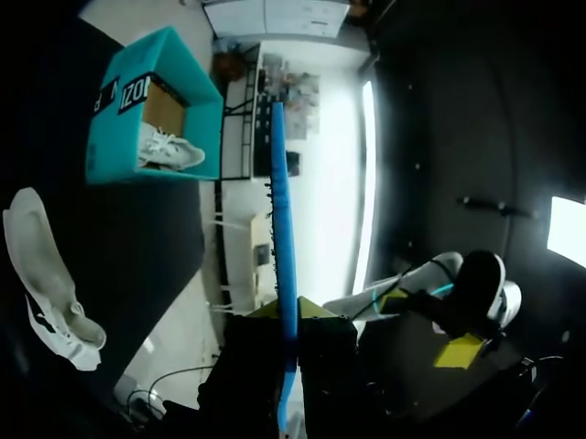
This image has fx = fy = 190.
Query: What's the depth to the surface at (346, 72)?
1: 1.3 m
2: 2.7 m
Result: 2
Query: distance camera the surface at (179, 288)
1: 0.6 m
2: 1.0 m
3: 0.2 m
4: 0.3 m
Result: 1
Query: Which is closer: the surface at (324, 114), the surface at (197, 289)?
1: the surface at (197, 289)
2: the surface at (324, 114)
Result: 1
